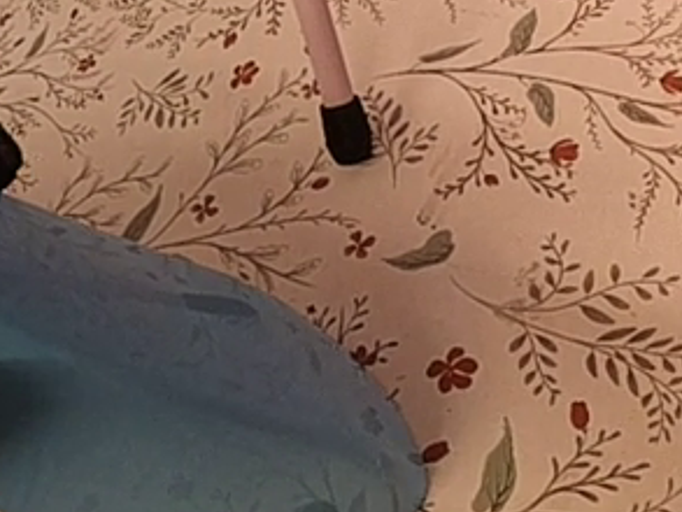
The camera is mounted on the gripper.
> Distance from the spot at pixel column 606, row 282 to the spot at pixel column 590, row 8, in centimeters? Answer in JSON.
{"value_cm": 12.9}
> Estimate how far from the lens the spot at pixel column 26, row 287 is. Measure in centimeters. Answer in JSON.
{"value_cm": 14.2}
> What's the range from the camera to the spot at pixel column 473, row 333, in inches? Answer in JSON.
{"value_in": 10.9}
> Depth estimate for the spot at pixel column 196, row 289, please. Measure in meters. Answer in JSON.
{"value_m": 0.192}
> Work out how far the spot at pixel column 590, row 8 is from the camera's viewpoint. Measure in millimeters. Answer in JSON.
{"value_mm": 322}
